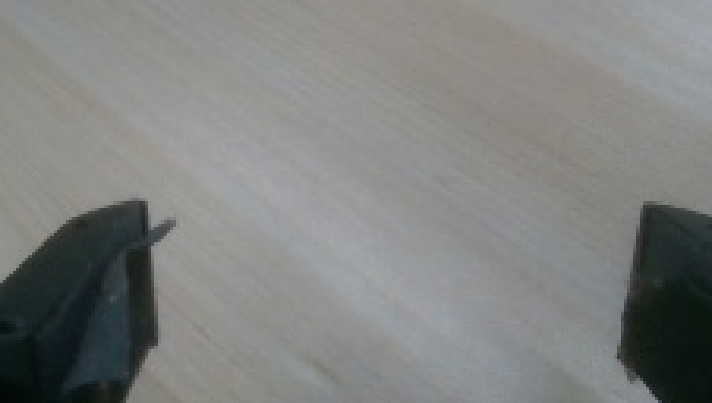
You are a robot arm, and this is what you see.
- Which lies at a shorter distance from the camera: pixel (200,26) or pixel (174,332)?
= pixel (174,332)
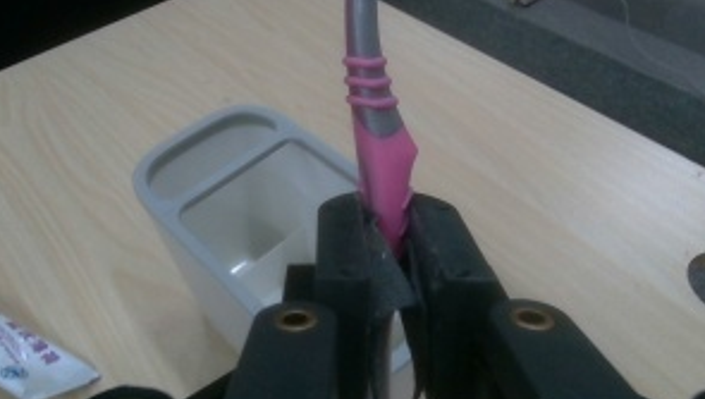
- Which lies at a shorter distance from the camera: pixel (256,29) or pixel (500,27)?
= pixel (256,29)
